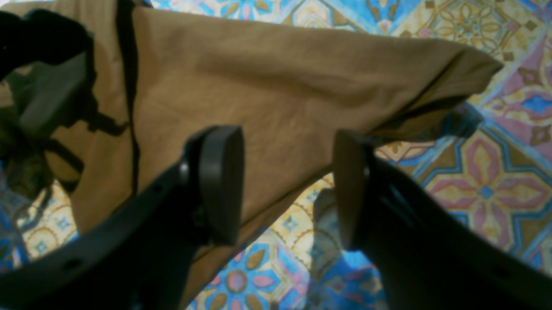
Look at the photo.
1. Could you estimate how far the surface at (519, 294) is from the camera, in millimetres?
45 mm
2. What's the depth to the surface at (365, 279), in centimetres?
20.0 cm
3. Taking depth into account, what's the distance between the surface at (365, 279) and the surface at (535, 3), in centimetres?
25.7 cm
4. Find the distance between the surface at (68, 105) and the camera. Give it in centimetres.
24.0 cm
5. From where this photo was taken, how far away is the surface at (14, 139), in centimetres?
26.4 cm
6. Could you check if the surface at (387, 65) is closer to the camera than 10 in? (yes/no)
Yes
